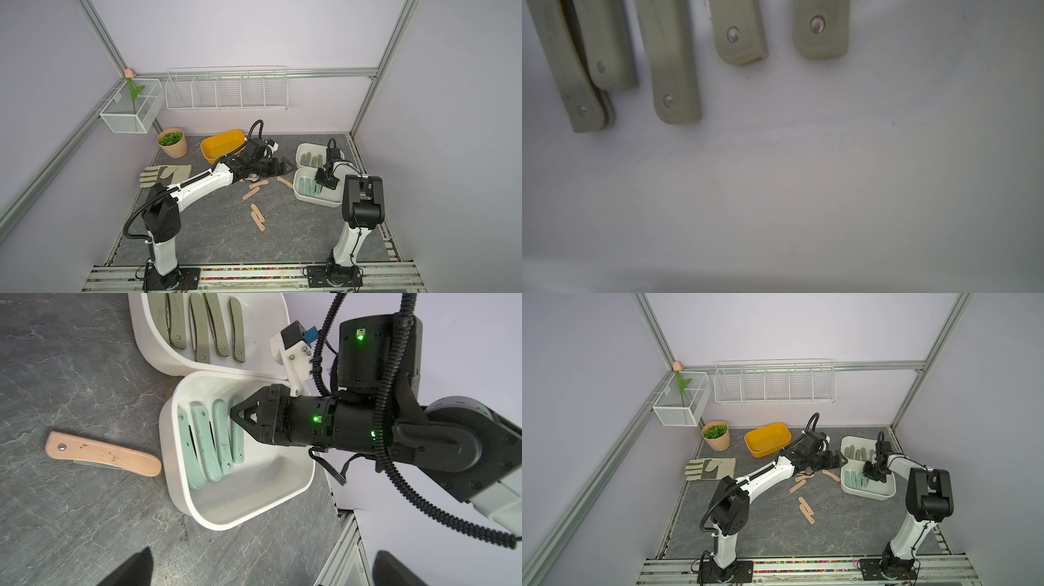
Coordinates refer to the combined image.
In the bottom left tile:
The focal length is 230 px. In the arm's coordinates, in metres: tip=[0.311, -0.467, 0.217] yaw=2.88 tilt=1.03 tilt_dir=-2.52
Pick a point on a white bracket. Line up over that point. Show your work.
White bracket: pixel (293, 361)
Spot straight below the gripper: (115, 529)
Offset right in the picture ≈ 0.109 m
Offset up in the picture ≈ 0.161 m
Picture right, in the arm's axes = (cos(yaw), sin(yaw)) = (cos(2.88), sin(2.88)) = (-0.966, 0.259)
Picture up, in the arm's axes = (-sin(yaw), cos(yaw)) = (-0.259, -0.966)
Move = offset right * picture right + offset up * picture up = 0.109 * (-0.966, 0.259) + 0.161 * (-0.259, -0.966) = (-0.147, -0.127) m
New position = tip + move = (0.311, -0.467) + (-0.147, -0.127) = (0.164, -0.594) m
Length of the move = sqrt((-0.147)^2 + (-0.127)^2) = 0.194 m
Lined up already (within 0.02 m)? 0.194 >= 0.02, so no
